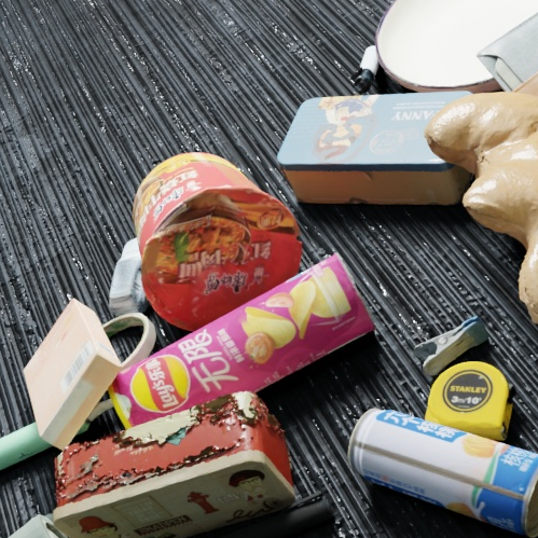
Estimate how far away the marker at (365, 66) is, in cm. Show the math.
Opposite edges: (377, 49), (356, 91)
Real span across the line of sight: about 4.4 cm
Span in the image = sqrt((377 - 356)^2 + (91 - 49)^2) = 47 px
Focal length: about 990 px
Depth = focal length * real span / span in the image = 990 * 4.4 / 47 = 92.7 cm
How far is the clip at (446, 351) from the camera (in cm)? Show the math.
Opposite edges: (420, 365), (483, 322)
Real span across the line of sight: about 5.8 cm
Span in the image = sqrt((483 - 420)^2 + (365 - 322)^2) = 76 px
Depth = focal length * real span / span in the image = 990 * 5.8 / 76 = 75.6 cm
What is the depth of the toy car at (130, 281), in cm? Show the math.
Opposite edges: (130, 239), (141, 312)
Real span across the line of sight: about 7.0 cm
Span in the image = sqrt((141 - 130)^2 + (312 - 239)^2) = 74 px
Depth = focal length * real span / span in the image = 990 * 7.0 / 74 = 93.6 cm
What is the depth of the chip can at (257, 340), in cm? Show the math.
Opposite edges: (117, 417), (357, 290)
Real span across the line of sight: about 21.7 cm
Span in the image = sqrt((357 - 117)^2 + (417 - 290)^2) = 272 px
Depth = focal length * real span / span in the image = 990 * 21.7 / 272 = 79.0 cm
